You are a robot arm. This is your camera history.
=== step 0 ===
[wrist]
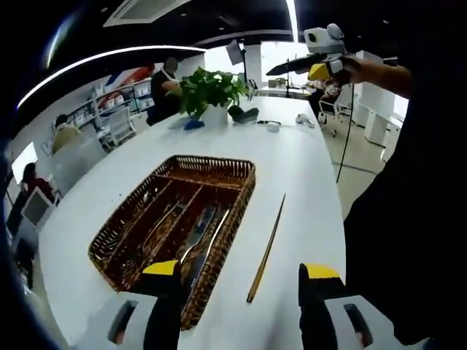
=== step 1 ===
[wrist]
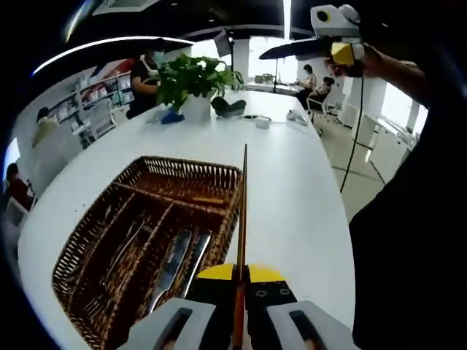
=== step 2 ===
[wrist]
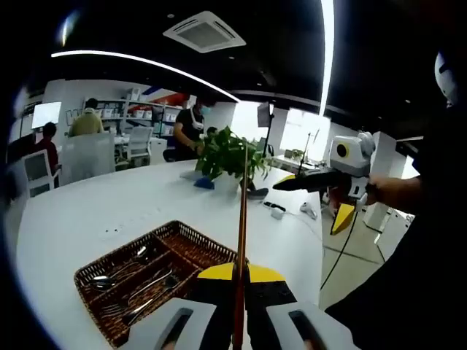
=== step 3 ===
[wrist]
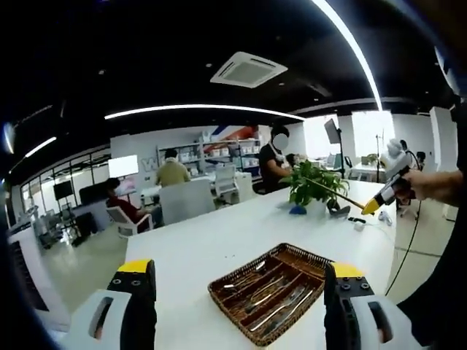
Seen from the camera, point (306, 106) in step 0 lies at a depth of 116.9 cm.
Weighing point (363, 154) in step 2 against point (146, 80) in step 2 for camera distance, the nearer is point (363, 154) in step 2.
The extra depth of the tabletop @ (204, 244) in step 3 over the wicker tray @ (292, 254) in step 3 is 18.1 cm.
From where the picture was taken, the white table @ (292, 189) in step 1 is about 30.3 cm away.
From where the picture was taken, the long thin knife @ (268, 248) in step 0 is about 24.1 cm away.
